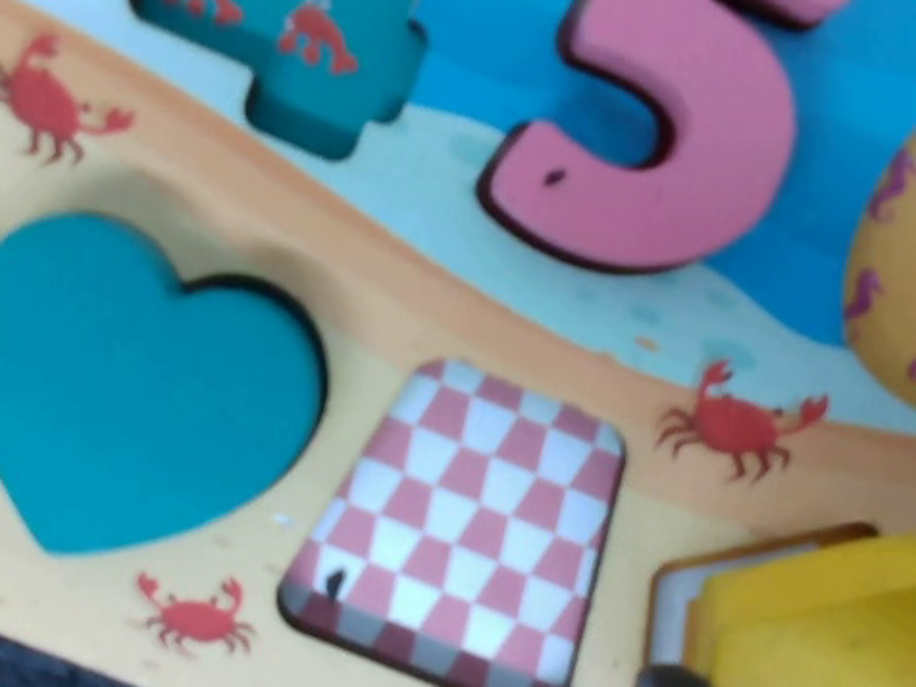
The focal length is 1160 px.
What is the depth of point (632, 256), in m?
0.092
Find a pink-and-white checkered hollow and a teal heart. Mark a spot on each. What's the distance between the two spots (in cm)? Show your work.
Pink-and-white checkered hollow: at (447, 562), depth ≈ 10.5 cm
Teal heart: at (143, 399), depth ≈ 9.4 cm
Difference in the image plane ≈ 2.9 cm
Depth difference = 10.5 - 9.4 = 1.1 cm
Distance = √(difference in the image plane² + depth difference²) = √(2.9² + 1.1²) = 3.1 cm
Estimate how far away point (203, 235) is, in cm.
9.7
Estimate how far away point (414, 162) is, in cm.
9.6
